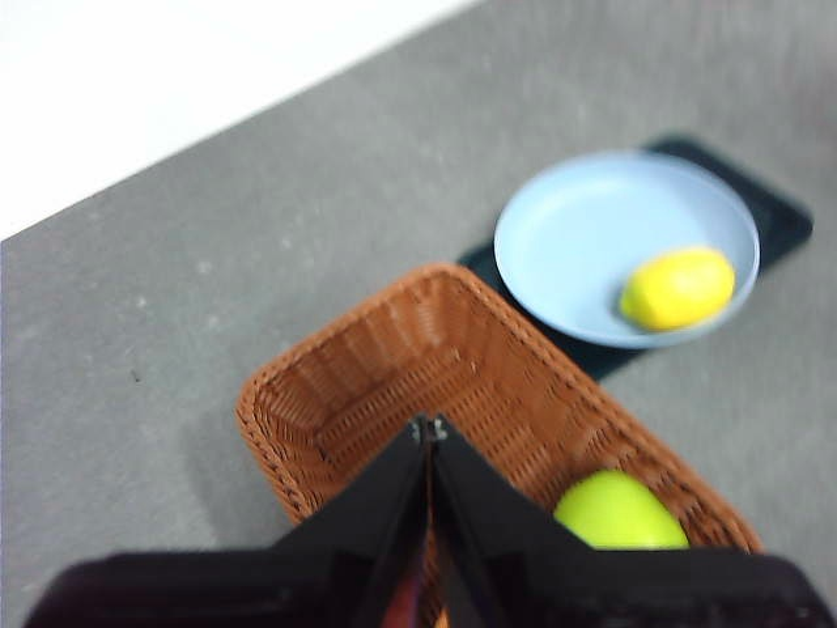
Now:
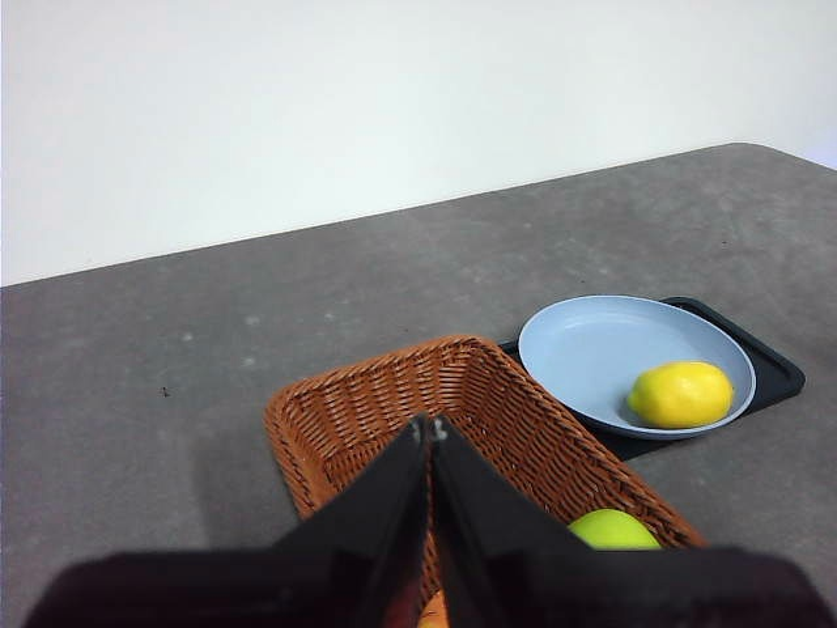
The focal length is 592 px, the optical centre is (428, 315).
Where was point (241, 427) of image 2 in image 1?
[222, 404]
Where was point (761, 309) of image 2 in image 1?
[765, 132]
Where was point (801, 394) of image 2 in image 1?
[810, 239]
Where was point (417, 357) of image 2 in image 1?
[387, 303]
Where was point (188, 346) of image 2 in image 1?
[145, 313]
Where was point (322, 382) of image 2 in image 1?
[290, 360]
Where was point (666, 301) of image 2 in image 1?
[656, 146]
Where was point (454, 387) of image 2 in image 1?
[432, 321]
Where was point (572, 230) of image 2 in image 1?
[540, 61]
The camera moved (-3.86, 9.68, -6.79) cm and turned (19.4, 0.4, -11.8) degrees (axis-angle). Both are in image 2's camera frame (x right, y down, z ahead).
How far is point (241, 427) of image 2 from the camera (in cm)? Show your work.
In image 1: (222, 404)
Lens distortion: small
With the camera's turn undone = (222, 404) rotated by (-19.4, -0.4, 11.8) degrees = (158, 576)
Shift in y = 576 − 427 = 149 px
Pixels from centre = 576 − 315 = 261 px
Depth = (focal length × move down − pixels from centre × move ahead) / shift = (592 × 9.68 − 261 × (-6.79)) / 149 = (5730.56 − (-1772.19)) / 149 = 7502.75 / 149 = 50.4 cm
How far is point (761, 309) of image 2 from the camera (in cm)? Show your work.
In image 1: (765, 132)
Lens distortion: small
With the camera's turn undone = (765, 132) rotated by (-19.4, -0.4, 11.8) degrees = (760, 406)
Shift in y = 406 − 309 = 97 px
Pixels from centre = 406 − 315 = 91 px
Depth = (focal length × move down − pixels from centre × move ahead) / shift = (592 × 9.68 − 91 × (-6.79)) / 97 = (5730.56 − (-617.89)) / 97 = 6348.45 / 97 = 65.4 cm
